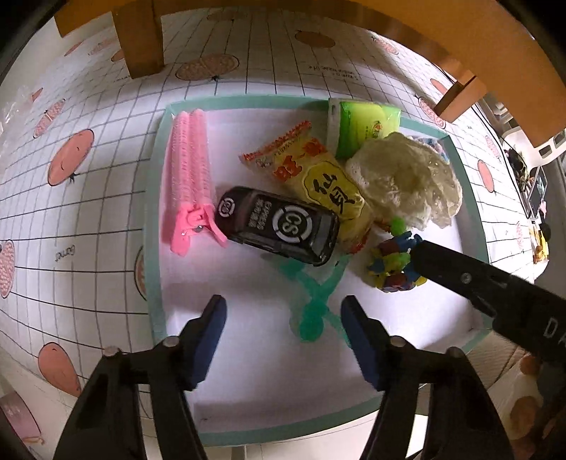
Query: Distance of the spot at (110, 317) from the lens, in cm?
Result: Its depth is about 11.1 cm.
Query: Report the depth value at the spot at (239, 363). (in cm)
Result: The depth is 12.1 cm.
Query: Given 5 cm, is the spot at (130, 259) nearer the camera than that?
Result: no
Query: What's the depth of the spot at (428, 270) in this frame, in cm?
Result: It's about 10.1 cm away.
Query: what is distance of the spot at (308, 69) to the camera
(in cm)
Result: It's roughly 19.3 cm from the lens.
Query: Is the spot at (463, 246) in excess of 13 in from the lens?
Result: no
